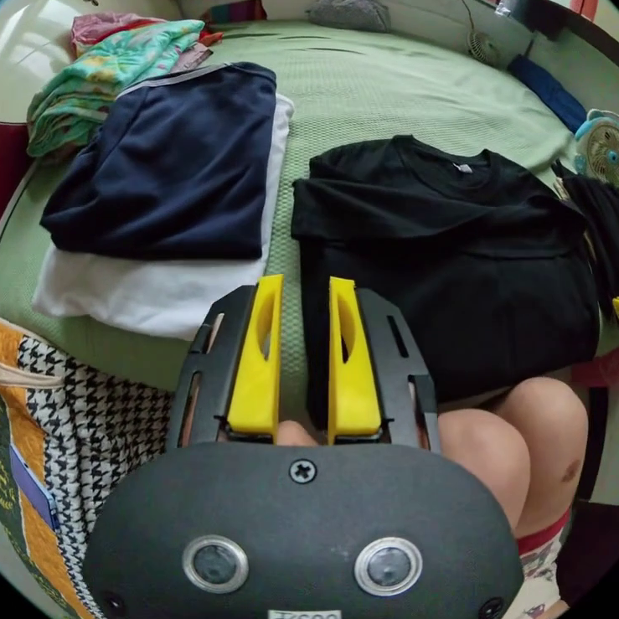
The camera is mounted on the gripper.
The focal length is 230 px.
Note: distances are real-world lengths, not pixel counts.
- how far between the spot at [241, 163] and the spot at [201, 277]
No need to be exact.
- Estimated: 14 centimetres.
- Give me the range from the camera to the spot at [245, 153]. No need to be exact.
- The depth is 23 centimetres.
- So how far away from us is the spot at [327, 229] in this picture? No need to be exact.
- 26 centimetres.
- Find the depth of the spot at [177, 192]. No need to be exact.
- About 22 centimetres from the camera.
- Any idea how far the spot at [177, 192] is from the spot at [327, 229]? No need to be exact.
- About 18 centimetres.
